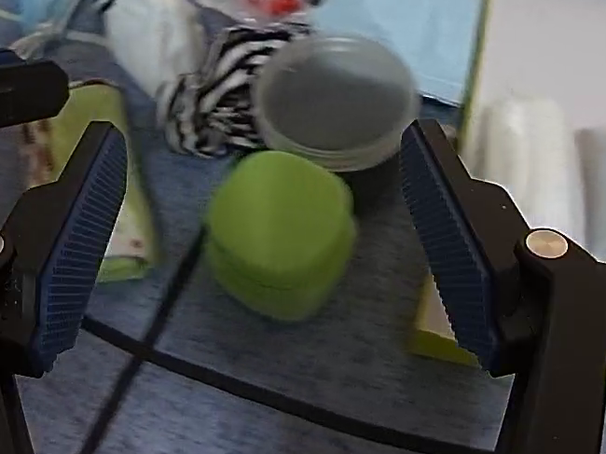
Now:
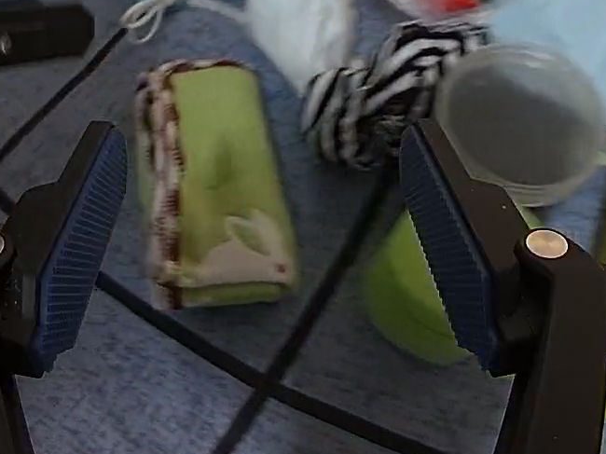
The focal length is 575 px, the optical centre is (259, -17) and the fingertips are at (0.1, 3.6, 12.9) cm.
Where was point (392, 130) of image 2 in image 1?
[227, 121]
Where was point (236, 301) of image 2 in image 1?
[109, 279]
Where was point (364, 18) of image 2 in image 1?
[210, 30]
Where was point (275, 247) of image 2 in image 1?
[131, 227]
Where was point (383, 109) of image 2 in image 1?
[218, 104]
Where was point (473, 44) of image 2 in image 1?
[297, 40]
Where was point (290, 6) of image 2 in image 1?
[137, 27]
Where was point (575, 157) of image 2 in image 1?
[385, 125]
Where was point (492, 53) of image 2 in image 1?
[307, 44]
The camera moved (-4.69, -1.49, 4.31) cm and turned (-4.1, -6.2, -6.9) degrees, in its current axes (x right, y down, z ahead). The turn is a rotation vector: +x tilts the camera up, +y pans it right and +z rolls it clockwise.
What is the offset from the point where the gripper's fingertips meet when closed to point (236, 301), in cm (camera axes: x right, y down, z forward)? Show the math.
In image 1: (109, 279)
Lens distortion: large, but it mostly cancels out here
Corrected for the turn = (109, 279) rotated by (4.1, 6.2, 6.9) degrees = (148, 207)
Parallax in y = 207 - 301 = -94 px
Pixels from centre = 207 - (-17) = 224 px
Depth = (focal length * move down - pixels from centre * move ahead) / parallax = (575 * (-1.49) - 224 * 4.31) / (-94) = (-856.75 - 965.44) / (-94) = -1822.19 / (-94) = 19.4 cm
Right of the camera: about -0.9 cm
Down from the camera: about 12.1 cm
From the fingertips = (right, down, depth) - fingertips = (-0.9, 12.1, 19.4) - (0.1, 3.6, 12.9) = (-1.0, 8.5, 6.5) cm
Between the fingers? no
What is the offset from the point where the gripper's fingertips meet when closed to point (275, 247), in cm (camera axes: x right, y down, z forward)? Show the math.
In image 1: (131, 227)
Lens distortion: too large to triangulate
Depth by eye: about 19.5 cm
Right of the camera: about 0.6 cm
Down from the camera: about 9.7 cm
From the fingertips = (right, down, depth) - fingertips = (0.6, 9.7, 19.5) - (0.1, 3.6, 12.9) = (0.5, 6.1, 6.6) cm
Between the fingers? no
